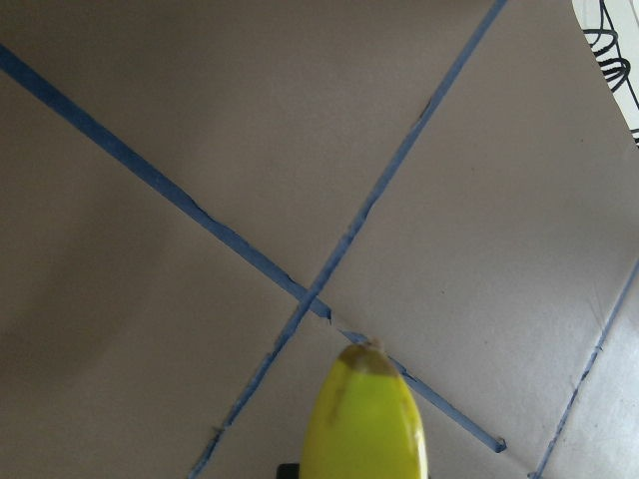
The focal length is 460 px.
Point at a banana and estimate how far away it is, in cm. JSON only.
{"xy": [364, 433], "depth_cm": 12.7}
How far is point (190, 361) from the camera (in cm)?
29.5
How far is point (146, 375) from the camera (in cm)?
28.3
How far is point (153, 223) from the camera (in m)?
0.277
